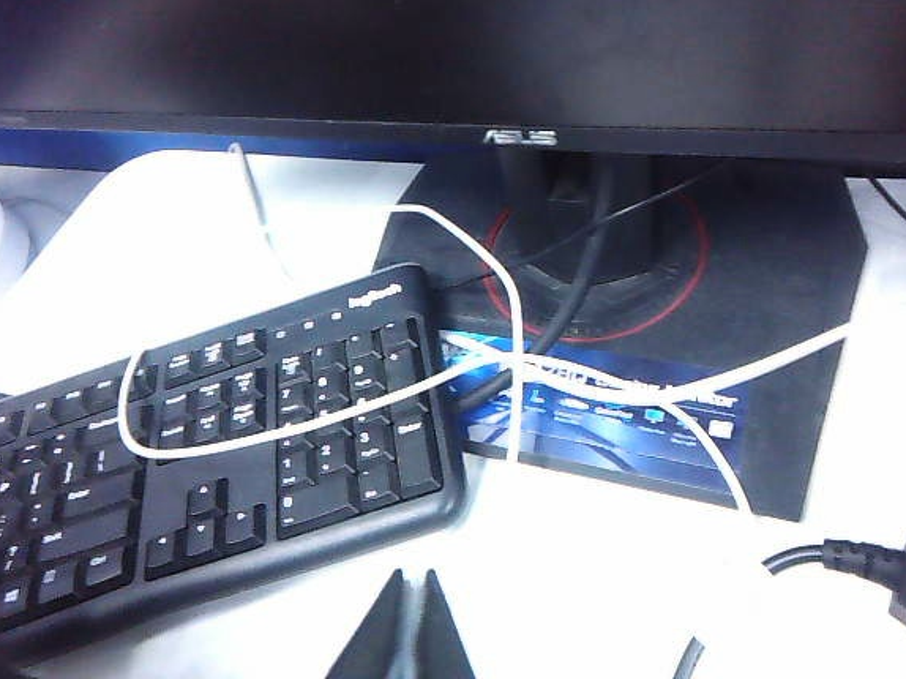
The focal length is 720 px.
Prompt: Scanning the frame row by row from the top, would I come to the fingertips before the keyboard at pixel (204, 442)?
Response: no

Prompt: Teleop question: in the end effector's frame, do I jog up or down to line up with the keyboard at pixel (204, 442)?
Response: down

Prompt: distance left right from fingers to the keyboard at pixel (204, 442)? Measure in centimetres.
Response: left by 12.7

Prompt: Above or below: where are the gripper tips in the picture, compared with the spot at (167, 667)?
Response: above

